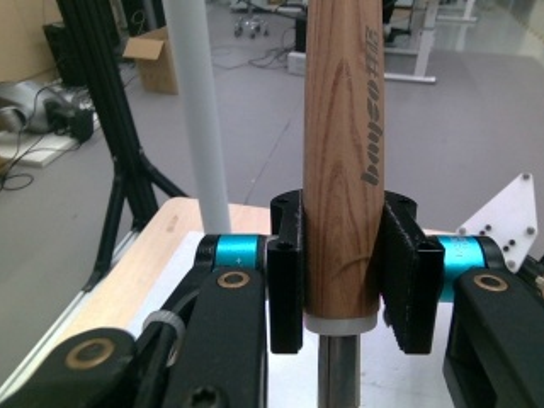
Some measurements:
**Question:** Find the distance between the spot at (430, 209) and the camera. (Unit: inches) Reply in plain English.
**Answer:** The spot at (430, 209) appears at a camera distance of 61.8 in.

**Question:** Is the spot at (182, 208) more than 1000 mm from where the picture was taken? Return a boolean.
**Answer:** false

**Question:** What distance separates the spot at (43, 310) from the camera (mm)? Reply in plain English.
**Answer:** The distance from the camera to the spot at (43, 310) is 1269 mm.

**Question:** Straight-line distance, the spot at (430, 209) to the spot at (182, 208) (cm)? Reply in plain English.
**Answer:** From the spot at (430, 209) to the spot at (182, 208) it is 123.8 cm.

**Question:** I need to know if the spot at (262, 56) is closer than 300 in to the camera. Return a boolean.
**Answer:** true

